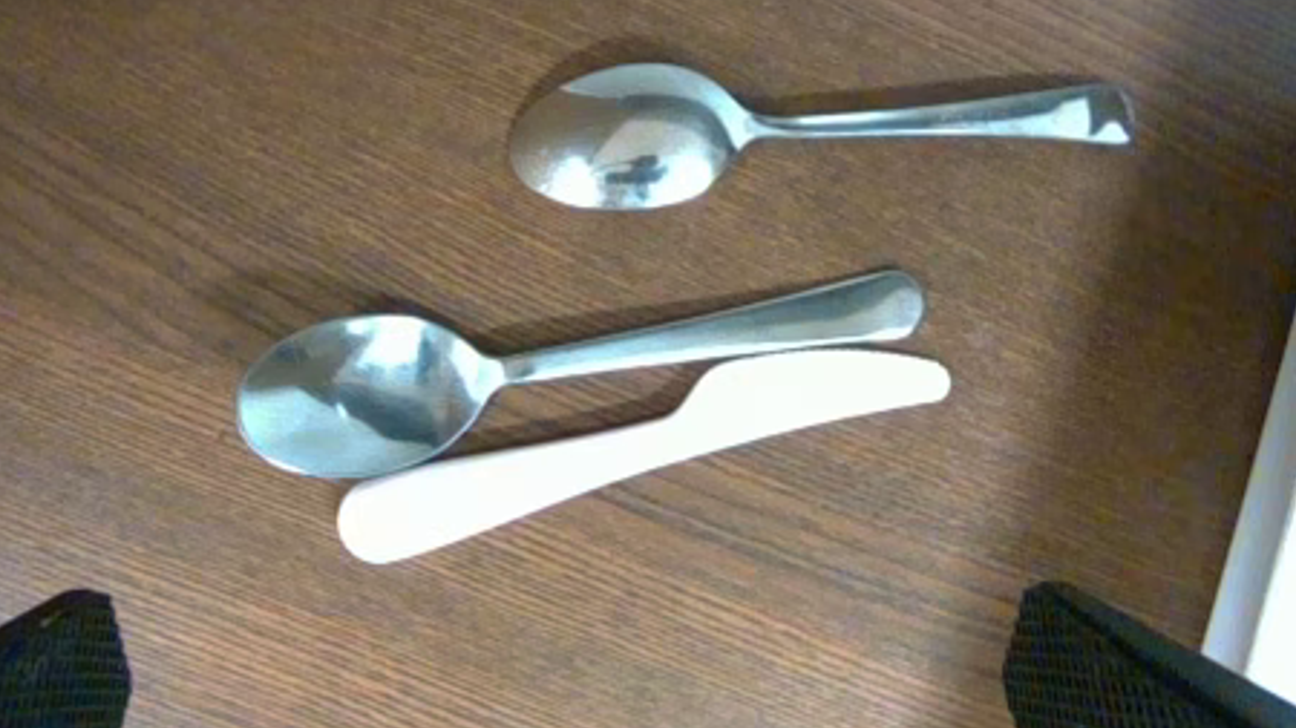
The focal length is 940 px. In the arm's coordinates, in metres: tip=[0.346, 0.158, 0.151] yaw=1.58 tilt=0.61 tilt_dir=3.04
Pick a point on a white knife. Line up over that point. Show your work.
White knife: at (413, 510)
Where the gripper would land: (522, 520)
Error right in the image ≈ -0.029 m
Error up in the image ≈ 0.002 m
Image right, in the arm's axes = (cos(yaw), sin(yaw)) = (cos(1.58), sin(1.58)) = (-0.009, 1.000)
Image up, in the arm's axes = (-sin(yaw), cos(yaw)) = (-1.000, -0.009)
Move = error right × image right + error up × image up = -0.029 × (-0.009, 1.000) + 0.002 × (-1.000, -0.009) = (-0.002, -0.029) m
New position = tip + move = (0.346, 0.158) + (-0.002, -0.029) = (0.344, 0.129) m
Distance to move = √((-0.002)² + (-0.029)²) = 0.029 m
Already lined up (within 0.02 m)? 0.029 ≥ 0.02, so no
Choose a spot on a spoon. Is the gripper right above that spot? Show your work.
Spoon: at (632, 136)
Where the gripper would land: (522, 520)
Error right in the image ≈ 0.029 m
Error up in the image ≈ 0.107 m
Image right, in the arm's axes = (cos(yaw), sin(yaw)) = (cos(1.58), sin(1.58)) = (-0.009, 1.000)
Image up, in the arm's axes = (-sin(yaw), cos(yaw)) = (-1.000, -0.009)
Move = error right × image right + error up × image up = 0.029 × (-0.009, 1.000) + 0.107 × (-1.000, -0.009) = (-0.107, 0.028) m
New position = tip + move = (0.346, 0.158) + (-0.107, 0.028) = (0.239, 0.186) m
Distance to move = √((-0.107)² + 0.028²) = 0.111 m
Lined up (within 0.02 m)? 0.111 ≥ 0.02, so no
